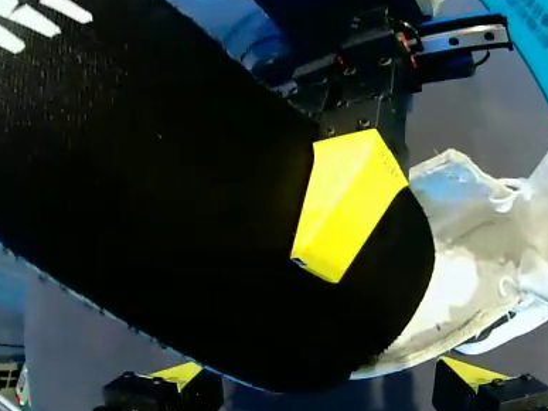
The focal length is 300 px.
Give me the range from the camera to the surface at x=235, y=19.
Along the camera's viewing axis, the surface at x=235, y=19 is 14.4 inches out.
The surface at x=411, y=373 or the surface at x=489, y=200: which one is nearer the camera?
Comparing the surface at x=411, y=373 with the surface at x=489, y=200, the nearer to the camera is the surface at x=489, y=200.
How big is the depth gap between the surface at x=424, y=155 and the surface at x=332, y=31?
Subtracting the depth of the surface at x=332, y=31 from that of the surface at x=424, y=155 gives 4.7 inches.
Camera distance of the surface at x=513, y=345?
The image puts the surface at x=513, y=345 at a depth of 6.2 inches.
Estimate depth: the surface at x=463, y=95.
The camera sees the surface at x=463, y=95 at a depth of 10.1 inches.
